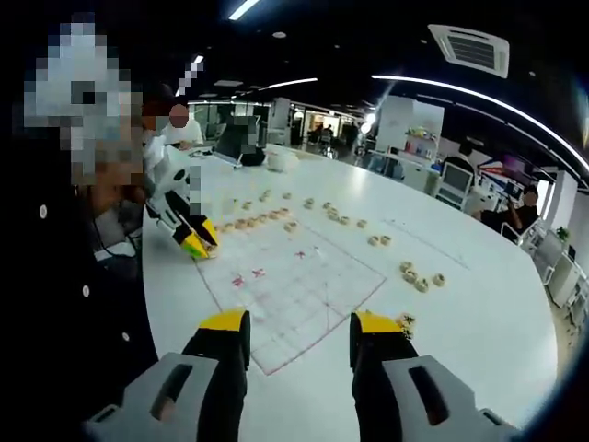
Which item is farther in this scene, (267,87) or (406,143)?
(267,87)

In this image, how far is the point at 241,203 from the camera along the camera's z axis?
497 millimetres

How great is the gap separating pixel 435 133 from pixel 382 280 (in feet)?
13.342

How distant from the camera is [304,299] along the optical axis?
0.250 m

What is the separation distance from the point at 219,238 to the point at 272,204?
0.196 meters

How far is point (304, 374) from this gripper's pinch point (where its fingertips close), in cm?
10.6

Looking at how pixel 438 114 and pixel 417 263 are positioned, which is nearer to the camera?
pixel 417 263

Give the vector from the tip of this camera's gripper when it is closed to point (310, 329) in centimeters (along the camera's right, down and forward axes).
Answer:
(0.1, 7.4, 8.1)

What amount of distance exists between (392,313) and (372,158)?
4.443 meters

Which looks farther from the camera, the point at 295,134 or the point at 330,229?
the point at 295,134

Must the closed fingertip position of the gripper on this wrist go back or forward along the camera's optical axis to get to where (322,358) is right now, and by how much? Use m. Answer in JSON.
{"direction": "forward", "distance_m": 0.046}

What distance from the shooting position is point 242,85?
455.0 cm

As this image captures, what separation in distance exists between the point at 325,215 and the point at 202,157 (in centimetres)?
86.9

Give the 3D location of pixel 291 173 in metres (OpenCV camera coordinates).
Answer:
(-0.040, -0.210, 0.825)

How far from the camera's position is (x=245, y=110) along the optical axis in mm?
5149

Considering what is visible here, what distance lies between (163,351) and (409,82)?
528.6 cm

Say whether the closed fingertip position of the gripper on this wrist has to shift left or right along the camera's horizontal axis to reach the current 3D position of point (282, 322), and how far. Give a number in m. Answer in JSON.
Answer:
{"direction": "left", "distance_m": 0.032}

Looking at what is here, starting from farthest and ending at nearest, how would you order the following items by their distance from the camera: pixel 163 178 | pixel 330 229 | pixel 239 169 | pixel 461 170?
pixel 461 170
pixel 239 169
pixel 330 229
pixel 163 178

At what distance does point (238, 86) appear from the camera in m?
4.564

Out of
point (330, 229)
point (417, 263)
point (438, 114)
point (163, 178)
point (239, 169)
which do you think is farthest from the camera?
point (438, 114)

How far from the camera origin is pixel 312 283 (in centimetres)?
28.1

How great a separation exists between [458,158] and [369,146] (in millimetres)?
3243

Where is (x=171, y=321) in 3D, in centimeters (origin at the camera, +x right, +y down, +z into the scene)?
(-16.0, 12.4, 17.8)

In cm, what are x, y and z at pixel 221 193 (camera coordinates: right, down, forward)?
(-23.8, -8.5, 54.7)

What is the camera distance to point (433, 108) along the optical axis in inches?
109.03

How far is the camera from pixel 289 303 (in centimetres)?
24.1

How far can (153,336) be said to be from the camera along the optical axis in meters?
0.150
